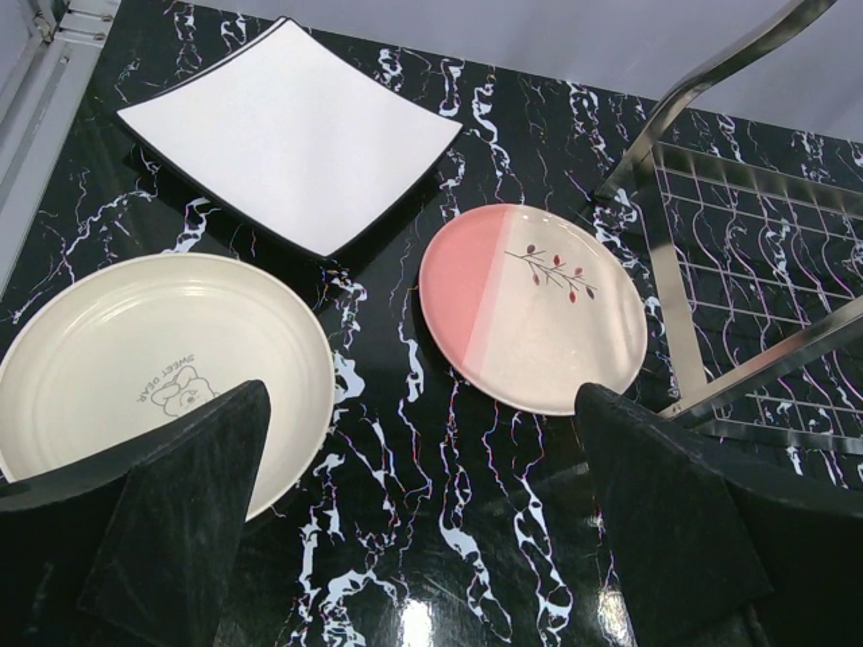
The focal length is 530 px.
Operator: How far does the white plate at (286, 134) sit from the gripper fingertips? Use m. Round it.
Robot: 0.39 m
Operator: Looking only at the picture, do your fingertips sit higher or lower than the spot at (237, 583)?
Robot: higher
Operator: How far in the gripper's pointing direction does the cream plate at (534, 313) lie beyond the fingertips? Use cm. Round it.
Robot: 22 cm
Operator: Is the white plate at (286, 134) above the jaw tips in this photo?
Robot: yes
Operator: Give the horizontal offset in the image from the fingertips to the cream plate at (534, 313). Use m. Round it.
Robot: right: 0.09 m
